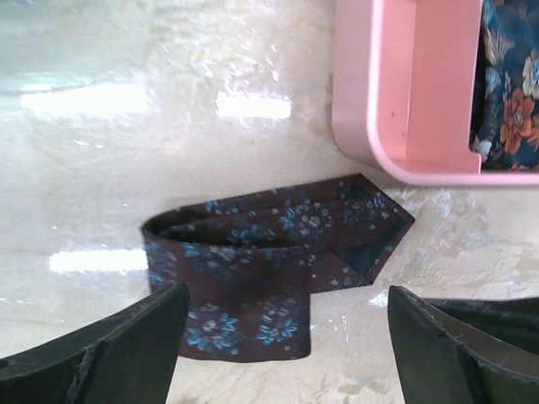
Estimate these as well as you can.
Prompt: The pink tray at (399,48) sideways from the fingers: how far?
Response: right 0.069 meters

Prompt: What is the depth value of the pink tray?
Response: roughly 0.239 meters

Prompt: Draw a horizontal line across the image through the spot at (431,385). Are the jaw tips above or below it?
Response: above

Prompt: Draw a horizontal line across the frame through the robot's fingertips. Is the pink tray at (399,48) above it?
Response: yes

